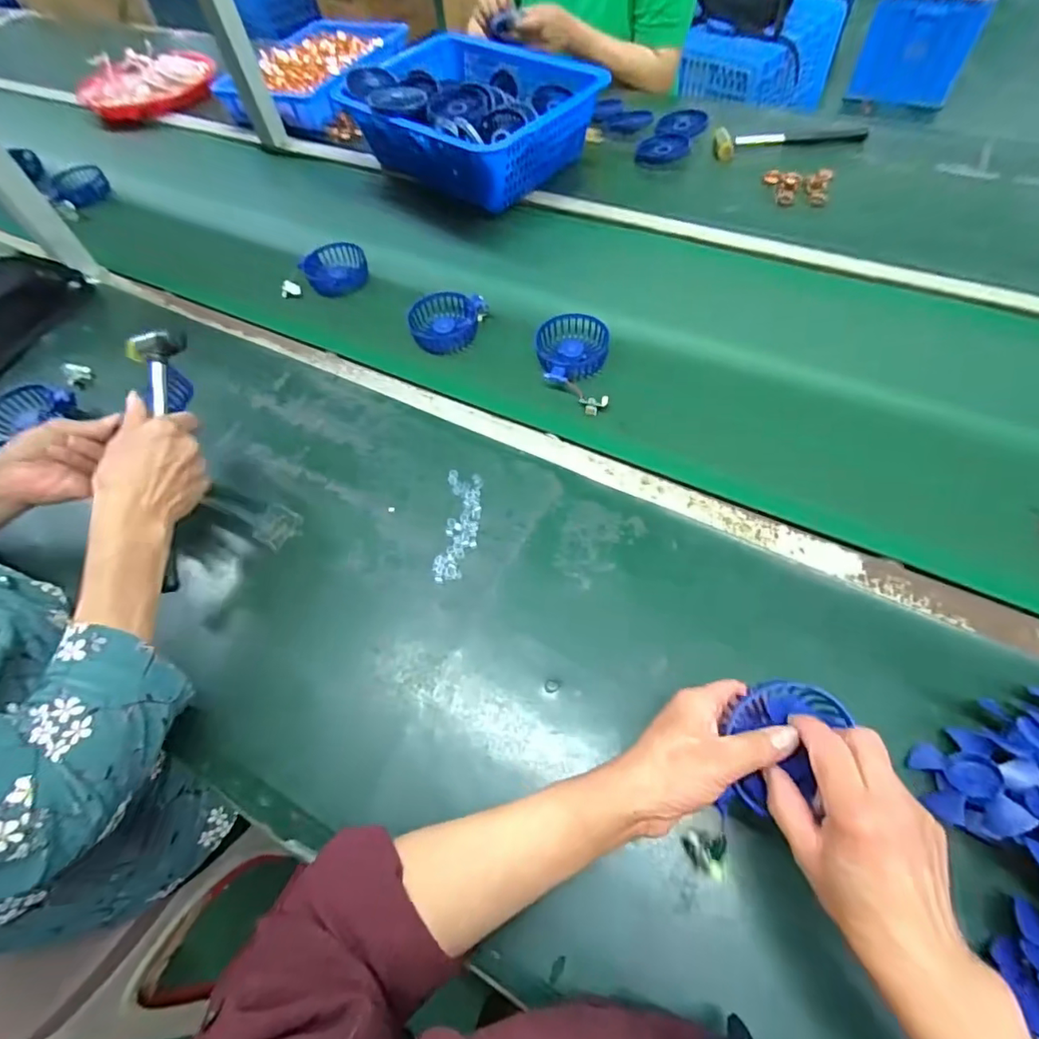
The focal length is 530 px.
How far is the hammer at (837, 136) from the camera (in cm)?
86.0
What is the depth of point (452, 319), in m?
0.673
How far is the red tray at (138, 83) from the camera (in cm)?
109.8
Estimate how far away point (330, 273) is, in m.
0.750
